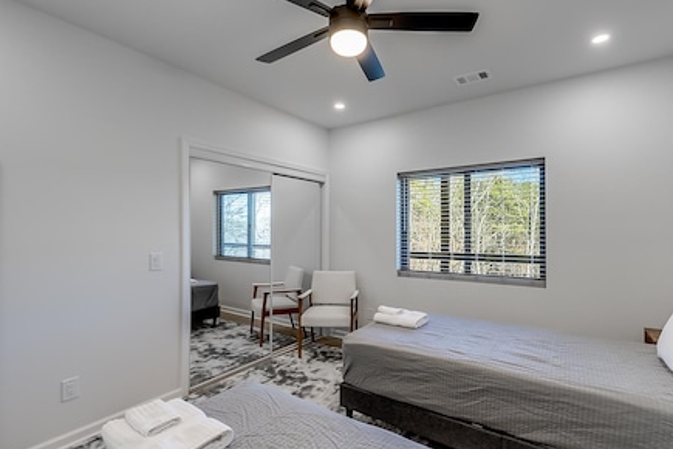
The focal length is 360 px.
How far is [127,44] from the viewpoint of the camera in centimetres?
274

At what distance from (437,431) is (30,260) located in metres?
2.65

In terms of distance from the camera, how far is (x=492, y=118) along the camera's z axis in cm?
350

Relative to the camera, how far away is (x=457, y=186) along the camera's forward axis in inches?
151

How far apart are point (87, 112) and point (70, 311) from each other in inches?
52.4

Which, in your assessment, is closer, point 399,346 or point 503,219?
point 399,346

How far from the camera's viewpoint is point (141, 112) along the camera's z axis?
2.84 metres

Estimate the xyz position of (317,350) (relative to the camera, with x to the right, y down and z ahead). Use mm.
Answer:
(-186, 1420, 4068)

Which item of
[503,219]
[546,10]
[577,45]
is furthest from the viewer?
[503,219]

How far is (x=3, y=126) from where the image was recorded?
7.23 ft

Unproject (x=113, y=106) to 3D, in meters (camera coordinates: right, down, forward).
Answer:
(-1.57, -0.84, 2.69)

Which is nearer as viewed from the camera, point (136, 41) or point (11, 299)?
point (11, 299)

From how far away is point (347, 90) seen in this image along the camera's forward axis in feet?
11.4

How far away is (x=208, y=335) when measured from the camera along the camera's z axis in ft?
12.4

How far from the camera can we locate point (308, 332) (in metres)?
4.55

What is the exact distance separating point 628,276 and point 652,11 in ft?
6.33

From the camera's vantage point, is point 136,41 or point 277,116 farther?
point 277,116

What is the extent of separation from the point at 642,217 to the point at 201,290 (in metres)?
3.89

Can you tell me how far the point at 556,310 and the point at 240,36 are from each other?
342cm

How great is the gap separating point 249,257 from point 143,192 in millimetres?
1324

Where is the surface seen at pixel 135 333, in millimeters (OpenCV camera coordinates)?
(-1488, 820, 2801)

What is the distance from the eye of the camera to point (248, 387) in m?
1.81

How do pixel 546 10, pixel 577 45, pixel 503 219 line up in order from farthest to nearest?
pixel 503 219
pixel 577 45
pixel 546 10
